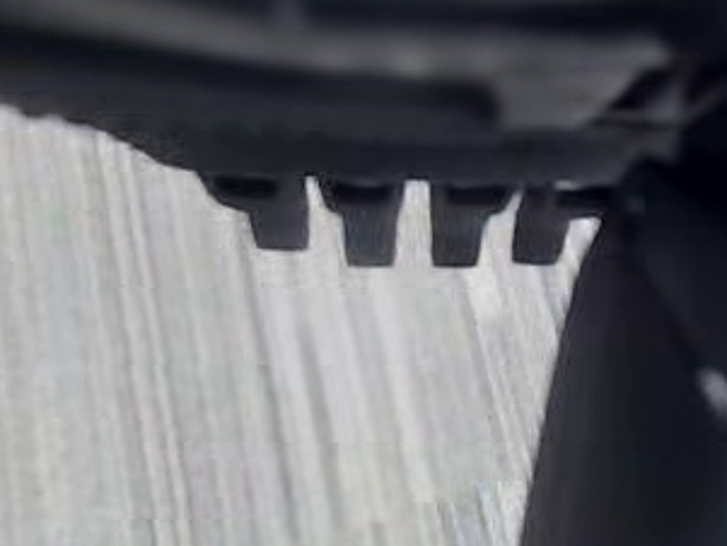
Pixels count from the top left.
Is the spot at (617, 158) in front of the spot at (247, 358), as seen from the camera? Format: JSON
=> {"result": true}
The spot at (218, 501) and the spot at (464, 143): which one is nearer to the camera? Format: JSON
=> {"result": "spot at (464, 143)"}
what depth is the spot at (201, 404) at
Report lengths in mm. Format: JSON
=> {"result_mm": 593}
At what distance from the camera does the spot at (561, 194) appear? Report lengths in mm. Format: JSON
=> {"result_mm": 102}
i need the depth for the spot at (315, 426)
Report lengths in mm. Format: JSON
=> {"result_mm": 621}
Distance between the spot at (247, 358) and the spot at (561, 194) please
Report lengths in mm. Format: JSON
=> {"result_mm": 535}
